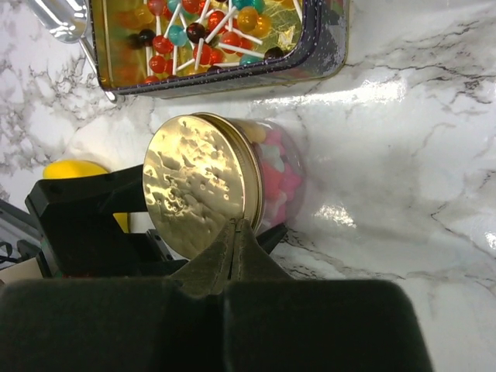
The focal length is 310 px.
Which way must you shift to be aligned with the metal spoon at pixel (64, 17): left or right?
Hmm, left.
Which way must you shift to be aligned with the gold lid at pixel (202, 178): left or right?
Hmm, left.
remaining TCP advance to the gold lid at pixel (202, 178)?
Roughly 2.7 centimeters.
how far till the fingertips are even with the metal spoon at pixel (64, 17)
Looks like 23.0 centimeters.
